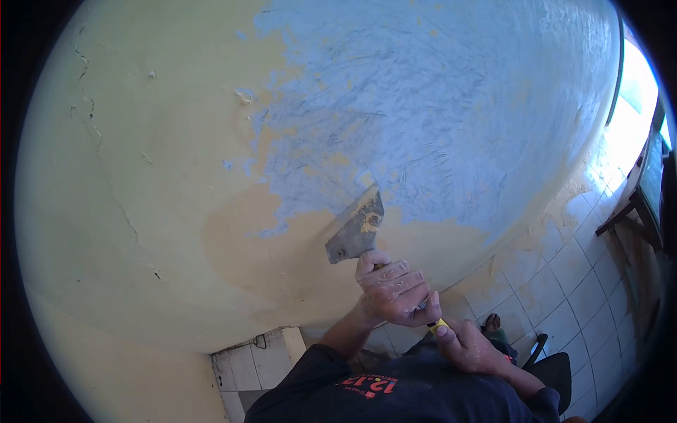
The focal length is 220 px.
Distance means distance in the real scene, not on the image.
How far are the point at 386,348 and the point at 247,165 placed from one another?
1.689 metres

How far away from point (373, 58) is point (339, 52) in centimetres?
2.7

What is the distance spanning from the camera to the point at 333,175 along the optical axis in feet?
0.688

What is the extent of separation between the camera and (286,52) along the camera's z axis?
113mm

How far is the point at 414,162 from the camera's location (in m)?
0.236

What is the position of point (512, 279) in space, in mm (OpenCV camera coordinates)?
(1102, 487, 1071)

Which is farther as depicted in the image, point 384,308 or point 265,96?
point 384,308

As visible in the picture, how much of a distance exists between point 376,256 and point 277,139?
0.157 metres

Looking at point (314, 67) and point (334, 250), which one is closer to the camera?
point (314, 67)

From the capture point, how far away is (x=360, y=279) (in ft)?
0.799

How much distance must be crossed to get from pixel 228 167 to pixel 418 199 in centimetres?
24.5

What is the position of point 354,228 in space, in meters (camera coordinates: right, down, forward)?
(0.009, 0.026, 0.250)

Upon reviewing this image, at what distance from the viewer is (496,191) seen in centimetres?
39.7

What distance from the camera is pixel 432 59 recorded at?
146mm

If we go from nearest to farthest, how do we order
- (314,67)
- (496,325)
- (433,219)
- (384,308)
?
1. (314,67)
2. (384,308)
3. (433,219)
4. (496,325)

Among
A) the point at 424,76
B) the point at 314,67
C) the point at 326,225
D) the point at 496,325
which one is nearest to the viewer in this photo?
the point at 314,67

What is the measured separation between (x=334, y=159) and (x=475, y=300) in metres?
1.455

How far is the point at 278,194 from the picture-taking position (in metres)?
0.203

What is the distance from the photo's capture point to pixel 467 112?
20.3cm

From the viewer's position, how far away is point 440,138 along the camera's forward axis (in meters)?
0.223

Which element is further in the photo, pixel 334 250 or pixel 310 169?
pixel 334 250

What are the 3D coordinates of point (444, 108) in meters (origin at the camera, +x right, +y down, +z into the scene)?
(0.100, -0.101, 0.190)

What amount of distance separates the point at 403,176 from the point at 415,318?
17.1cm
